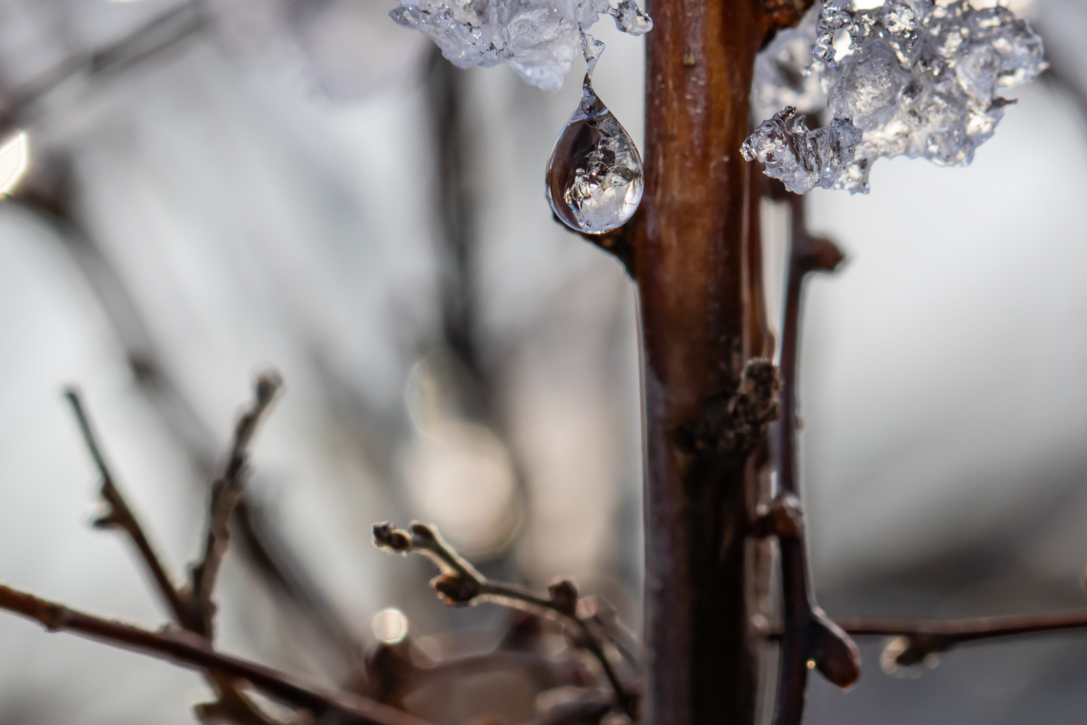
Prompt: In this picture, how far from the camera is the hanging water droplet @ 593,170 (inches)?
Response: 2.0

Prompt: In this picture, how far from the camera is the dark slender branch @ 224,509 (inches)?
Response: 2.8

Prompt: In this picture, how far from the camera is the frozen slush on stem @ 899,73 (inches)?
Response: 2.1

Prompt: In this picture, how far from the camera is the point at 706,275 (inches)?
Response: 2.1

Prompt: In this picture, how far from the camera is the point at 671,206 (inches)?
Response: 2.1

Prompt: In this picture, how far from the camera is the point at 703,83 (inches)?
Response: 2.0

